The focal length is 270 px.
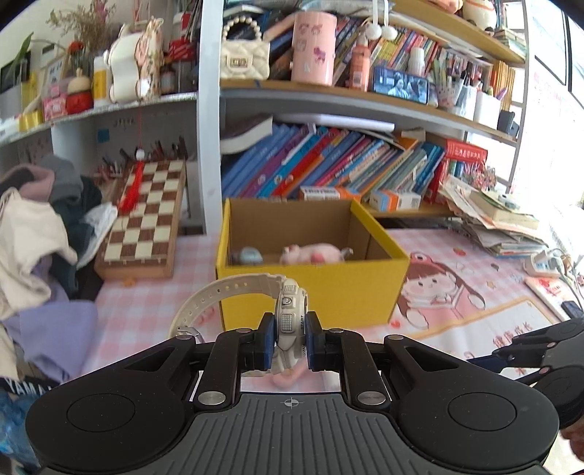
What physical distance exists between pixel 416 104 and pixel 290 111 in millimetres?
360

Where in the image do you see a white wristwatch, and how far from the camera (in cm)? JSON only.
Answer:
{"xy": [288, 322], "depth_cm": 12.8}

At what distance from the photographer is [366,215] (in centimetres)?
44.2

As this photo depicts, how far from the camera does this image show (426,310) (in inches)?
16.27

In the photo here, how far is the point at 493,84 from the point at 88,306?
113.1 centimetres

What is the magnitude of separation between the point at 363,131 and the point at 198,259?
491 mm

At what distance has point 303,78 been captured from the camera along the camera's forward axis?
0.458m

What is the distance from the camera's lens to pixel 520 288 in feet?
1.540

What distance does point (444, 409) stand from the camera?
50 mm

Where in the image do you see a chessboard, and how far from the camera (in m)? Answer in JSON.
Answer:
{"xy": [144, 223], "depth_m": 0.443}

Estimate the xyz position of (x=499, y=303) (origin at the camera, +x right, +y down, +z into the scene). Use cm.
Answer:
(41.7, 10.3, 42.7)

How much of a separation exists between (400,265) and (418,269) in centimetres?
23.3

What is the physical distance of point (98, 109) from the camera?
1.406 feet

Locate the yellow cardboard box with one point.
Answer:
(310, 289)

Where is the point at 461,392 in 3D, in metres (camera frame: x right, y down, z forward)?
(0.044, 0.037, 0.054)

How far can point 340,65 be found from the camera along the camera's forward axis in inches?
20.70

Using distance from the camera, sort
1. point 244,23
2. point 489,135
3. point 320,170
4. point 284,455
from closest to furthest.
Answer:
point 284,455
point 244,23
point 320,170
point 489,135

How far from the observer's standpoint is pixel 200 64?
0.395 m

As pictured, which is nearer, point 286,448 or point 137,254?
point 286,448

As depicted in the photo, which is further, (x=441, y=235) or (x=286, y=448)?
(x=441, y=235)
